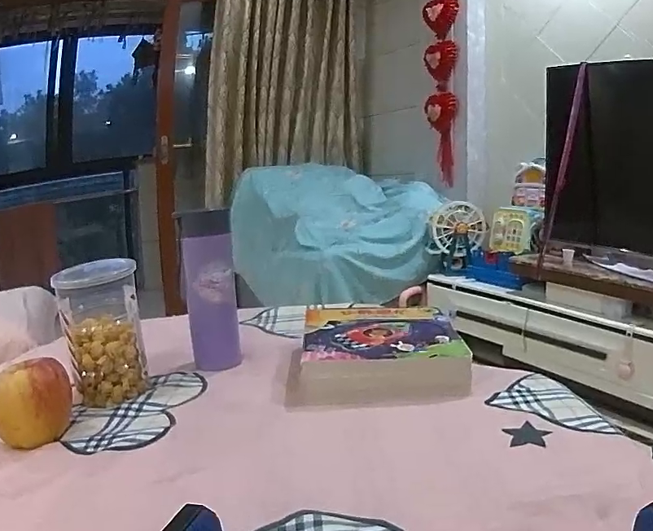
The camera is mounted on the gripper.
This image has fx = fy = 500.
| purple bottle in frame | Y |
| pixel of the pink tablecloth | 447,479 |
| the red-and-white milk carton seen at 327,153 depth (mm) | no red-and-white milk carton in this image |
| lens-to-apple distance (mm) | 383 |
